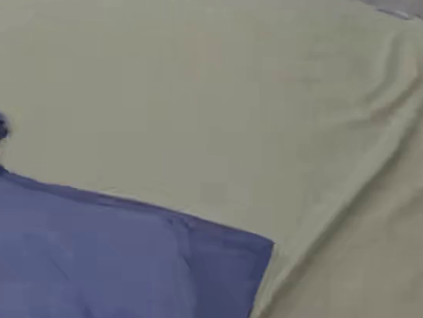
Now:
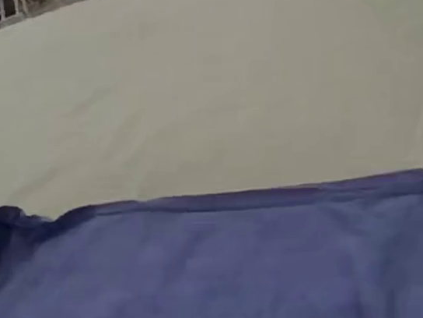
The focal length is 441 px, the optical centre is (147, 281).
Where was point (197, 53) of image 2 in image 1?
[91, 98]
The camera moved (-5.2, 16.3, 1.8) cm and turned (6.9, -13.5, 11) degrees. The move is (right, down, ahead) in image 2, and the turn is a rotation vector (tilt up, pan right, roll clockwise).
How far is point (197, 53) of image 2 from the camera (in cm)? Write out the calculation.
Same point in image 1: (91, 98)
Lens distortion: too large to triangulate
Depth ≈ 60.6 cm
